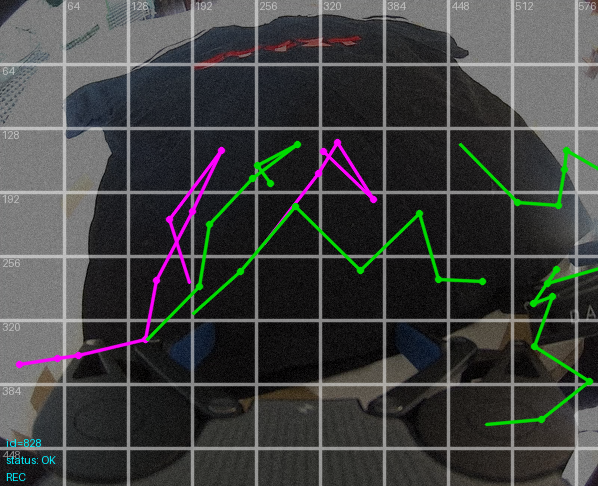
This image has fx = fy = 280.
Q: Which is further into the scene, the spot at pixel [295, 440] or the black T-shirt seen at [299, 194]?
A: the black T-shirt seen at [299, 194]
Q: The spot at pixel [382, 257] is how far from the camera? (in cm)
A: 16.5 centimeters
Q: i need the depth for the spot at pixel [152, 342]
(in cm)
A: 9.1 centimeters
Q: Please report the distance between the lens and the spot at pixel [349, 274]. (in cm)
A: 16.1 centimeters
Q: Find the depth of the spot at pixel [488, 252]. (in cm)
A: 16.6 centimeters
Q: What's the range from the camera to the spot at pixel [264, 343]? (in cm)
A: 14.8 centimeters
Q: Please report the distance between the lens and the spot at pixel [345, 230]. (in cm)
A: 17.1 centimeters
